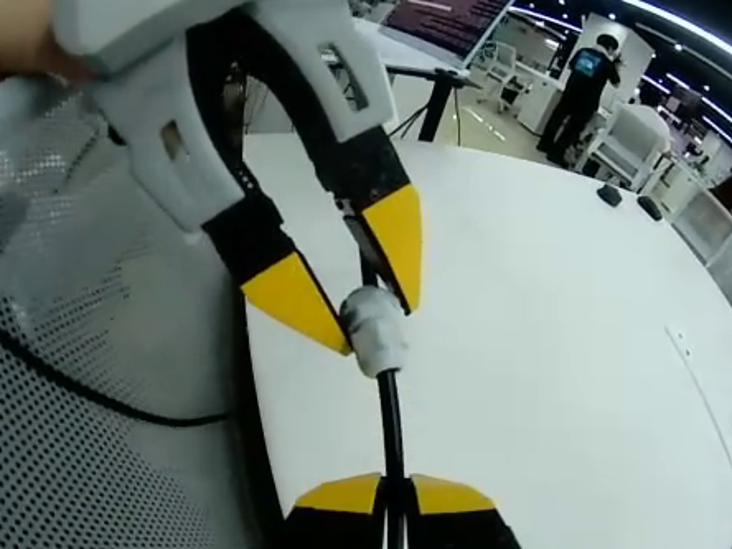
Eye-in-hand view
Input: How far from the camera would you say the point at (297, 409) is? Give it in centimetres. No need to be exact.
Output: Approx. 23 centimetres.
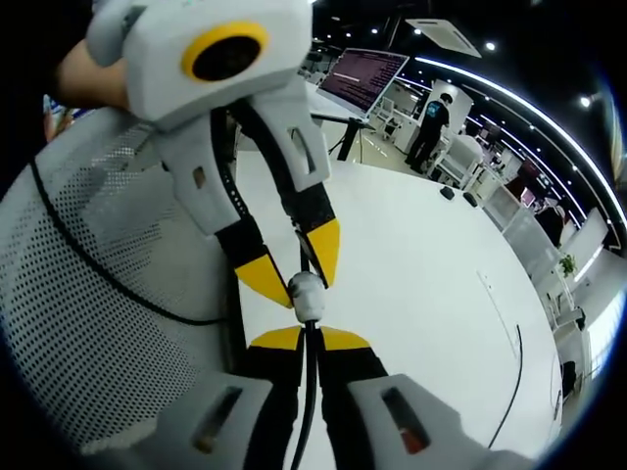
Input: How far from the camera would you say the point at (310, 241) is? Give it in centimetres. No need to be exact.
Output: Approx. 12 centimetres.
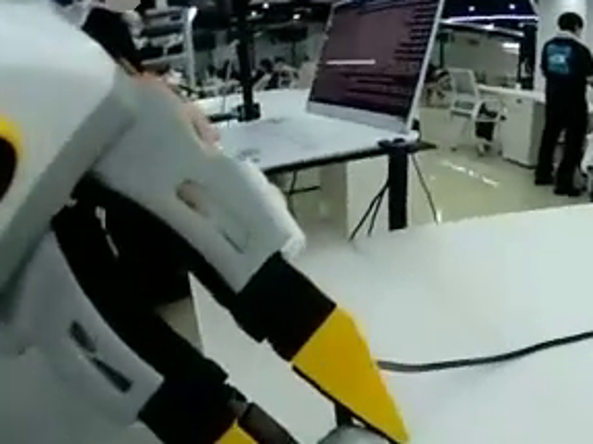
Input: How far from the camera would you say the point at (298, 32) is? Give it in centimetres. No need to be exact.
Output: Approx. 527 centimetres.
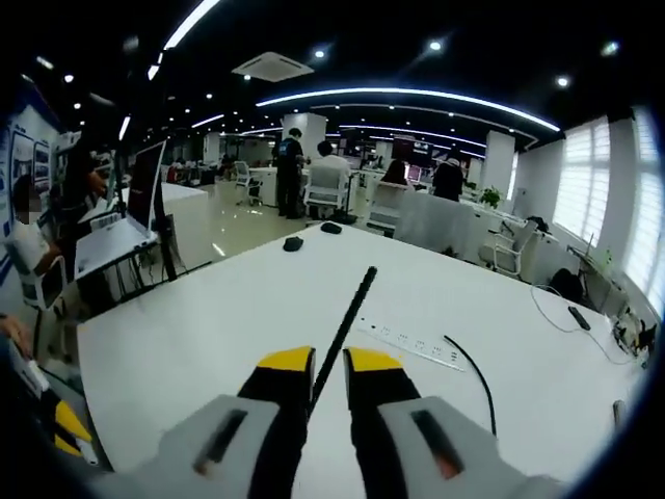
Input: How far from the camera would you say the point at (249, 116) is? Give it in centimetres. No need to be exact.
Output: Approx. 483 centimetres.
